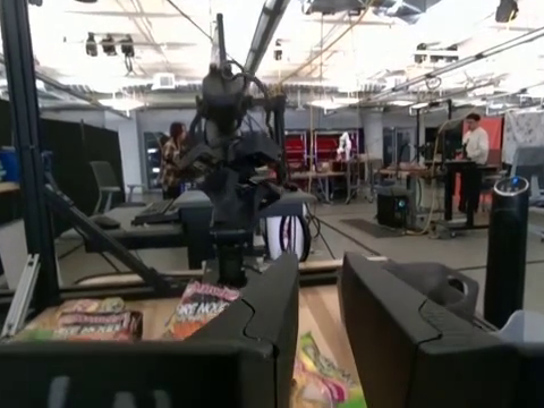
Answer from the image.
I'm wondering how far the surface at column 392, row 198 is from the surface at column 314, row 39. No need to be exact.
Approx. 107 in
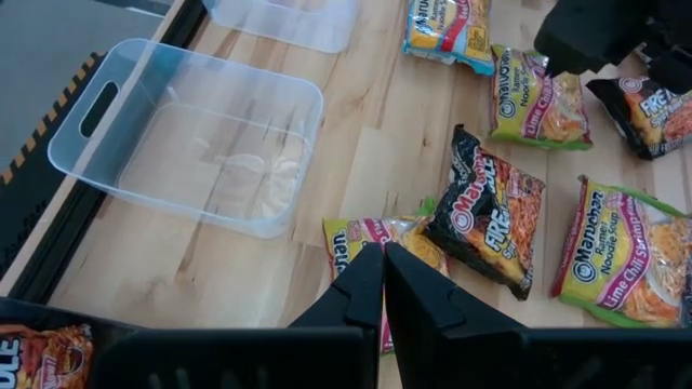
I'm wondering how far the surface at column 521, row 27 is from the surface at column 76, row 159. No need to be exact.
Approx. 22 in
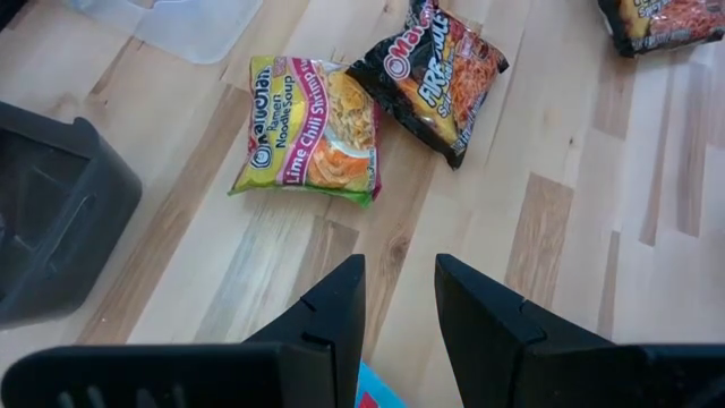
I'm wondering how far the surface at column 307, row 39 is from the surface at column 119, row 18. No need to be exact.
Approx. 7 in
